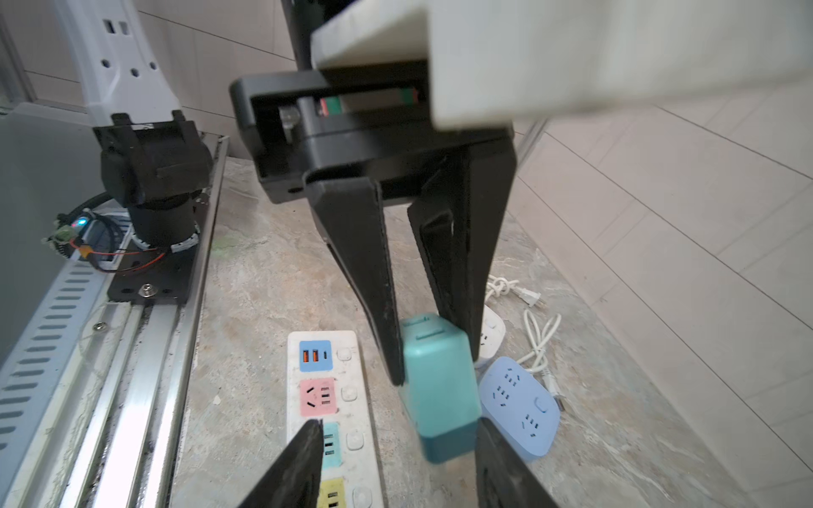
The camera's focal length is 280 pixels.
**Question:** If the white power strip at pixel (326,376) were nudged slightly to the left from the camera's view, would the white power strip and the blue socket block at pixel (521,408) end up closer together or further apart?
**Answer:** Further apart.

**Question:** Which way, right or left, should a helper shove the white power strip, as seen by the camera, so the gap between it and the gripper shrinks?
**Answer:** Right.

